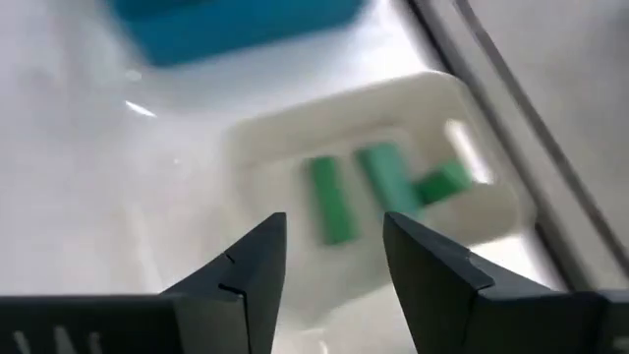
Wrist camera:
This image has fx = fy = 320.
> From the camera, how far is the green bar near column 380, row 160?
It's 27.0 centimeters away.
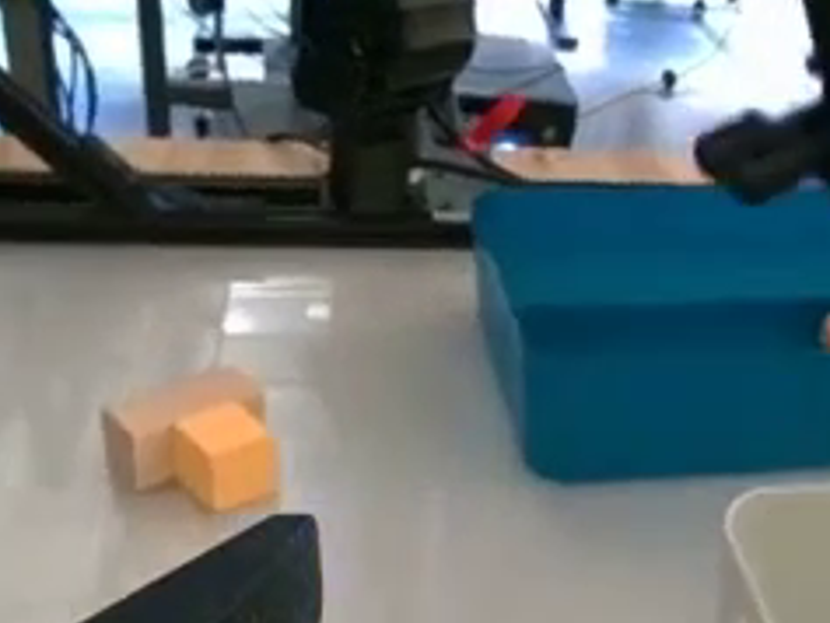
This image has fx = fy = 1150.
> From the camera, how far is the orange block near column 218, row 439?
It's 45.0 centimeters away.
